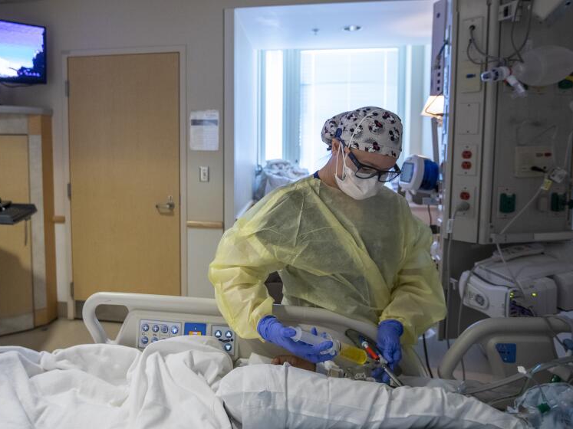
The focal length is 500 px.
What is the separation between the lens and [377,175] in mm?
1436

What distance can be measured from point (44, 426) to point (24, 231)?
261 cm

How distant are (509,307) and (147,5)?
285 centimetres

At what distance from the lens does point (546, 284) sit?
2.26m

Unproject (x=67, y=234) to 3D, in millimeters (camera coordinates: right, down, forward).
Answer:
(-1587, 147, 3574)

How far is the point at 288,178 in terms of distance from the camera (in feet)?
15.2

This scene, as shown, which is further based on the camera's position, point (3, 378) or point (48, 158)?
point (48, 158)

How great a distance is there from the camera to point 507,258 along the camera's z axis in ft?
8.05

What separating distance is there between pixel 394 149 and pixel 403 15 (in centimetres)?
246

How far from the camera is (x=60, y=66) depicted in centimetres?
345

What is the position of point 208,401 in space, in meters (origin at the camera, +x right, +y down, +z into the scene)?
(-0.17, 0.41, 1.10)

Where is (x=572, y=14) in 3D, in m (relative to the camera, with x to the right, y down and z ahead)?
(1.38, -0.96, 2.45)

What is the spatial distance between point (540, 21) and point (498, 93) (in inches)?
14.8

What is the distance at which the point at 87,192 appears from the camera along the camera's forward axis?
3514 millimetres

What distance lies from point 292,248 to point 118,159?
2439 mm

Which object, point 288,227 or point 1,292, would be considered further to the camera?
point 1,292

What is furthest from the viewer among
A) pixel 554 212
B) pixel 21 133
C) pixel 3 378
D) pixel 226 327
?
pixel 21 133

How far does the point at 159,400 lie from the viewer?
43.4 inches

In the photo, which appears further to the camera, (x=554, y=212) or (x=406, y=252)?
(x=554, y=212)

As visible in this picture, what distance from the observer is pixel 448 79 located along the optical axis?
2.65 m

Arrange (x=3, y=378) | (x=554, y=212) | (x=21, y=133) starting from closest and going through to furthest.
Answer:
(x=3, y=378)
(x=554, y=212)
(x=21, y=133)

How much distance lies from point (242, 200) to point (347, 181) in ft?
7.88

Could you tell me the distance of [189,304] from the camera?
1467 millimetres
